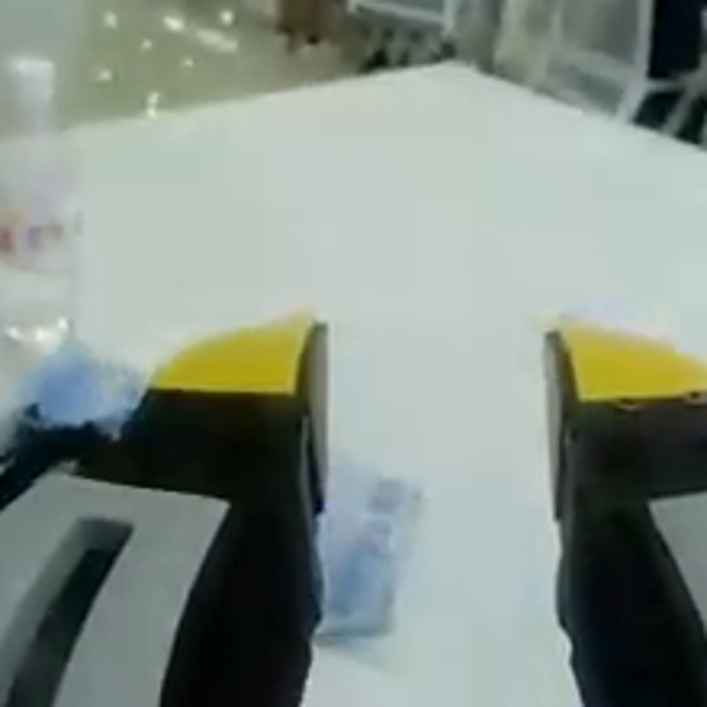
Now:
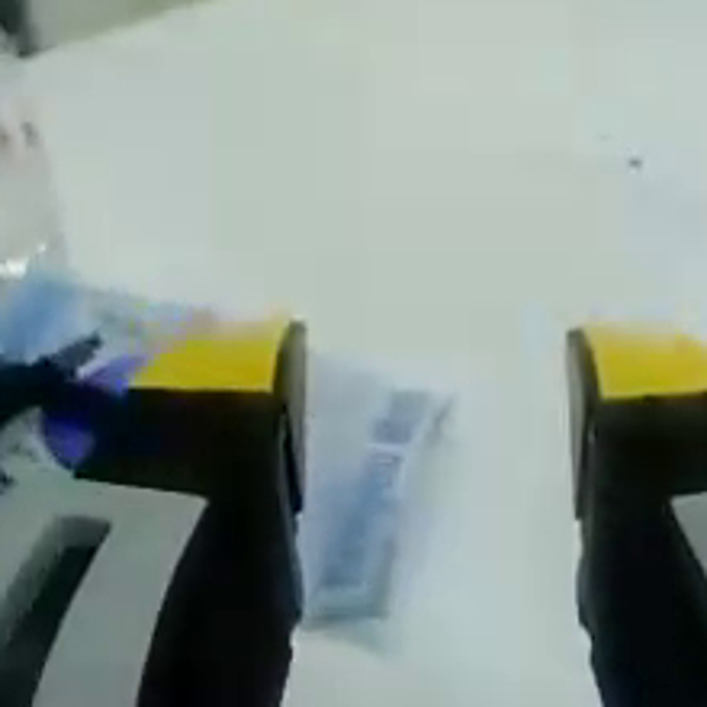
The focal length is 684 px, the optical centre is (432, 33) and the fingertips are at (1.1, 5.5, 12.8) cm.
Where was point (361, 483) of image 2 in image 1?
[356, 545]
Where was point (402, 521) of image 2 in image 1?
[396, 570]
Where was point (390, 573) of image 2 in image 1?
[389, 604]
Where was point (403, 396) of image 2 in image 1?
[386, 482]
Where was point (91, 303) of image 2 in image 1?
[116, 380]
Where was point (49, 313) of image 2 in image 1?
[82, 383]
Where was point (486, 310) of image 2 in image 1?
[450, 420]
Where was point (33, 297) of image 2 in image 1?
[67, 369]
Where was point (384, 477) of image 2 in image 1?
[377, 538]
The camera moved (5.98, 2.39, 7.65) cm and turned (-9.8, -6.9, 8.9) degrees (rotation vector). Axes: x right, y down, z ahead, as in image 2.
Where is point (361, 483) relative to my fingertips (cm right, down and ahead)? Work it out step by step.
Match in image 1: (356, 545)
Lens distortion: too large to triangulate
Estimated depth ≈ 20.6 cm
Right of the camera ≈ -2.5 cm
Down from the camera ≈ 16.2 cm
Offset = (right, down, depth) − fingertips = (-2.5, 16.2, 20.6) − (1.1, 5.5, 12.8) = (-3.6, 10.7, 7.8) cm
Would closing now pinch that exact spot? no
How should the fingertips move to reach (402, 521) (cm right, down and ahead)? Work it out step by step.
Match in image 1: (396, 570)
Lens distortion: too large to triangulate
Estimated depth ≈ 20.3 cm
Right of the camera ≈ -1.1 cm
Down from the camera ≈ 17.8 cm
Offset = (right, down, depth) − fingertips = (-1.1, 17.8, 20.3) − (1.1, 5.5, 12.8) = (-2.2, 12.3, 7.5) cm
Would closing now pinch that exact spot? no
